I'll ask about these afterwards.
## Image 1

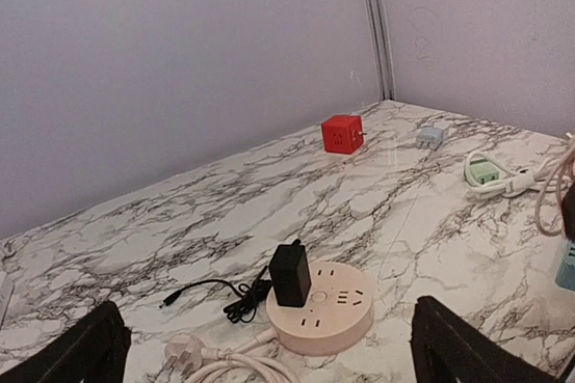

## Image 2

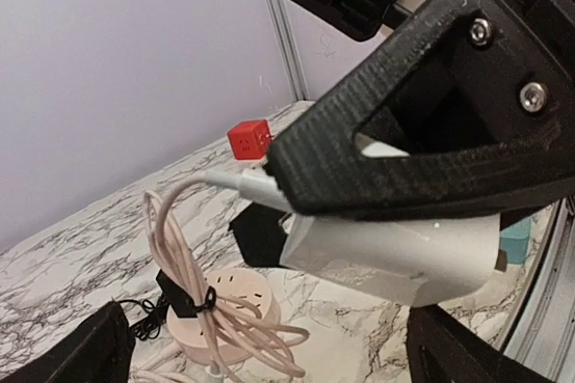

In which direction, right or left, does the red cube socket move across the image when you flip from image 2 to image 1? right
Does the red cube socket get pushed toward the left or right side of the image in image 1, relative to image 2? right
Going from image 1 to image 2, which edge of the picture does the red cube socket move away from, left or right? right
